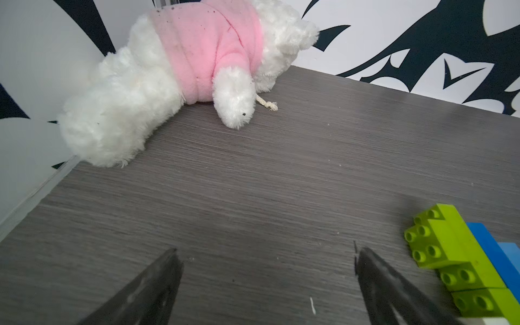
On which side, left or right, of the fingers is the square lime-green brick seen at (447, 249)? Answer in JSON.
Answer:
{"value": "right"}
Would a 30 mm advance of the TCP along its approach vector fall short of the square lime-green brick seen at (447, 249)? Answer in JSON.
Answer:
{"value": true}
